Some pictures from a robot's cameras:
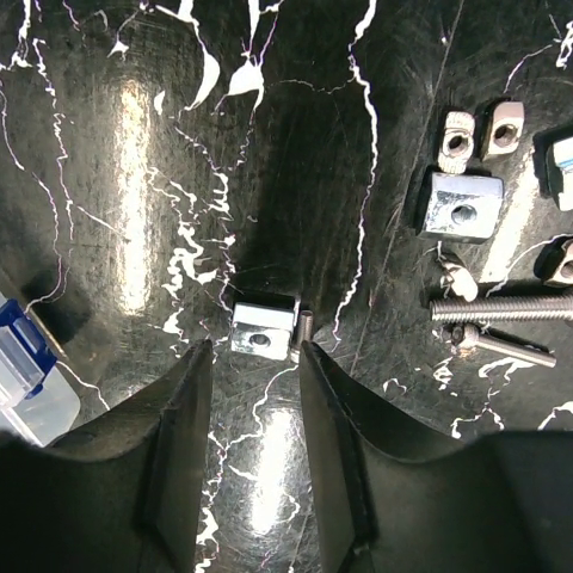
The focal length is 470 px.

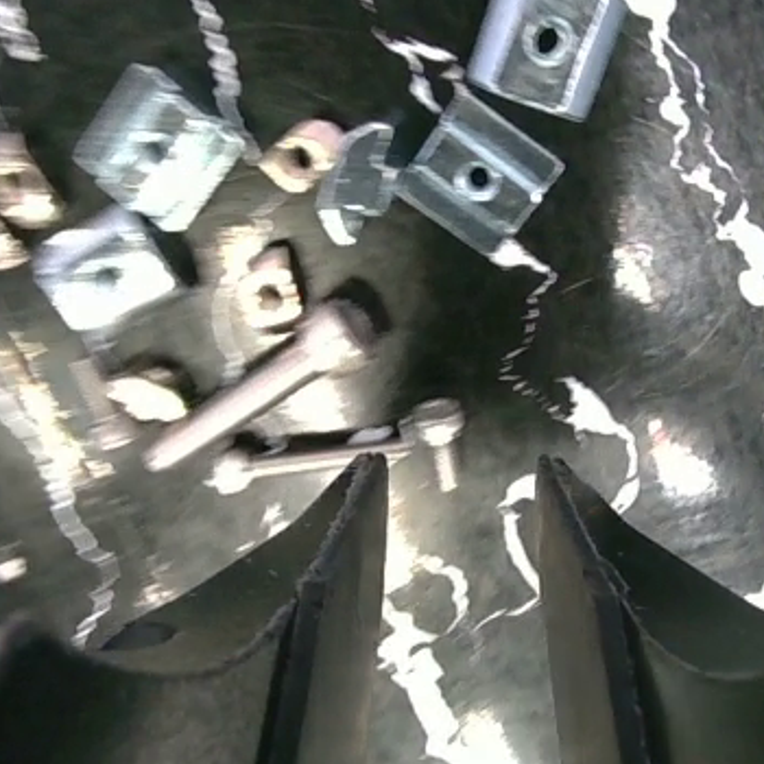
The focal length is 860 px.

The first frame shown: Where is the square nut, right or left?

right

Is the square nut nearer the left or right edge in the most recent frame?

right

